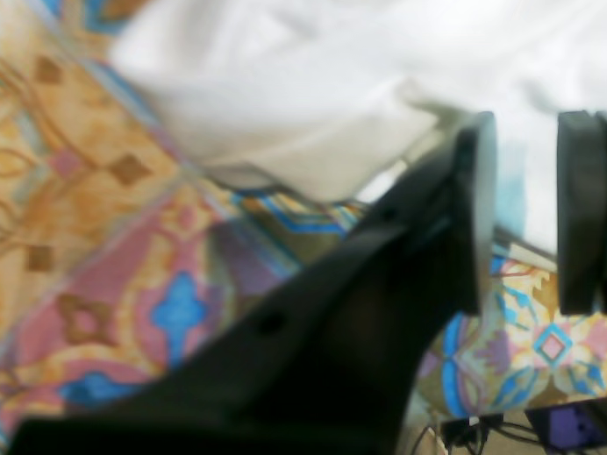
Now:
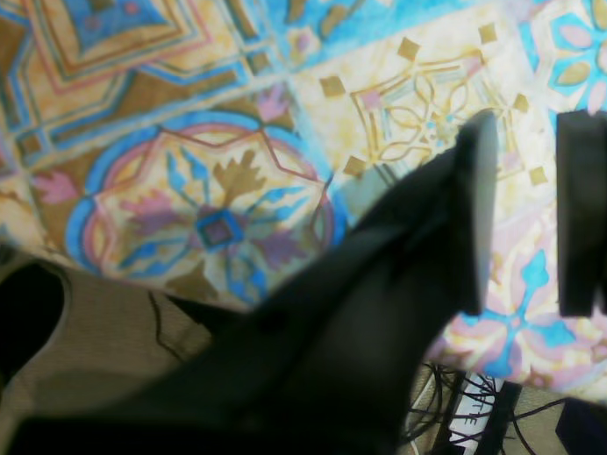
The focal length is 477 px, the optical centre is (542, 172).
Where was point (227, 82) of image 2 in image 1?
out of view
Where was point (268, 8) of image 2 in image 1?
out of view
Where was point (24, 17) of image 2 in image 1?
out of view
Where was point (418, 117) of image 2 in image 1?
out of view
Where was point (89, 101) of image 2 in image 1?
out of view
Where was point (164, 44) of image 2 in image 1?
out of view
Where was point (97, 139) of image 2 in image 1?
out of view
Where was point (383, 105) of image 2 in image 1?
out of view
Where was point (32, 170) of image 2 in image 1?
out of view
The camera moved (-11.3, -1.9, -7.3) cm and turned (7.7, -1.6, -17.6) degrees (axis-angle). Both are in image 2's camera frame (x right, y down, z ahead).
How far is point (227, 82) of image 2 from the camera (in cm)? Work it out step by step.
Match in image 1: out of view, so can't triangulate
Depth ≈ 18.0 cm
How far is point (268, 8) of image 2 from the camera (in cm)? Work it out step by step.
Match in image 1: out of view, so can't triangulate
Depth ≈ 18.4 cm
